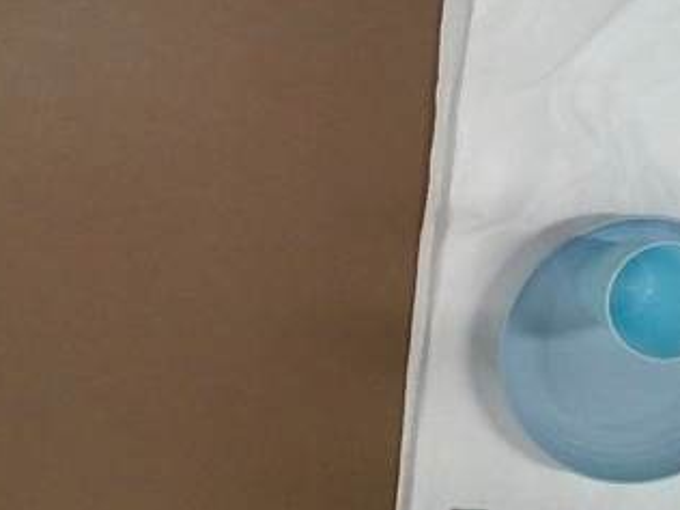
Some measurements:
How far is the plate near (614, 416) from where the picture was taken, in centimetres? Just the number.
64.8
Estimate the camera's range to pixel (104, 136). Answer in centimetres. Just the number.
59.7
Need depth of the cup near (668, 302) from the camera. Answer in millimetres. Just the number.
606
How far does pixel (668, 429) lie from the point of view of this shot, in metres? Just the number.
0.650
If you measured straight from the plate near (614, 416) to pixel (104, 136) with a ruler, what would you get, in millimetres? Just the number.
433
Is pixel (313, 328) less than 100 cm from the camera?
Yes.
